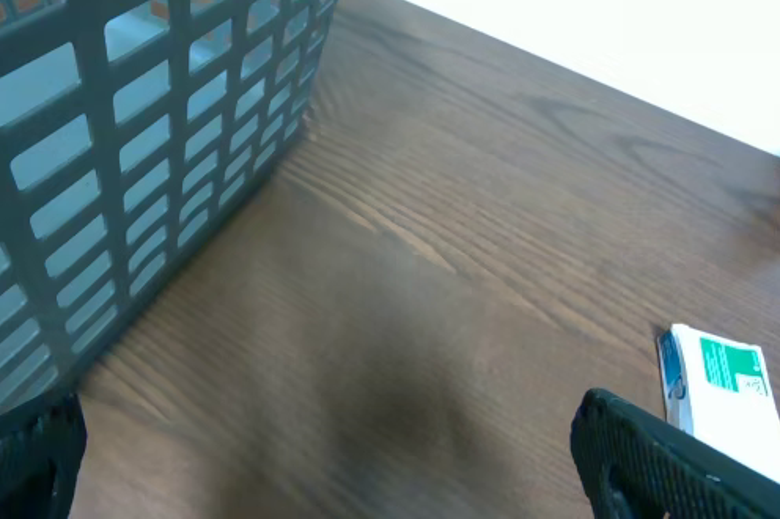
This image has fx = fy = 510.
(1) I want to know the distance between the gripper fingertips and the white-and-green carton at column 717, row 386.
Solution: It's 31.3 centimeters.
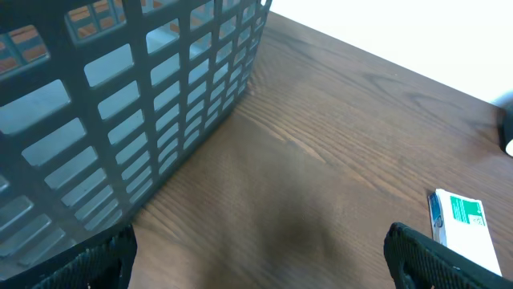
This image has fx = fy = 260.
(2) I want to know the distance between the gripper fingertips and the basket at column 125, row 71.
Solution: It's 10.4 centimeters.
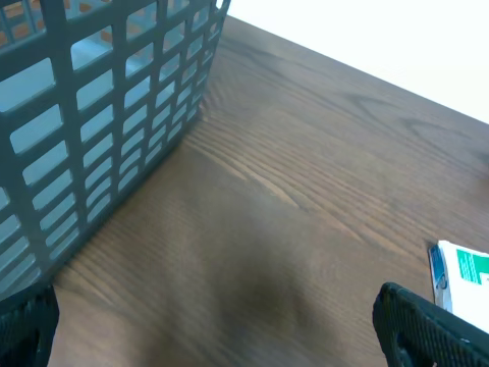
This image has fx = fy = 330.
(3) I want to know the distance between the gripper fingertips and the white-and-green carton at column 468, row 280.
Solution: It's 31.2 centimeters.
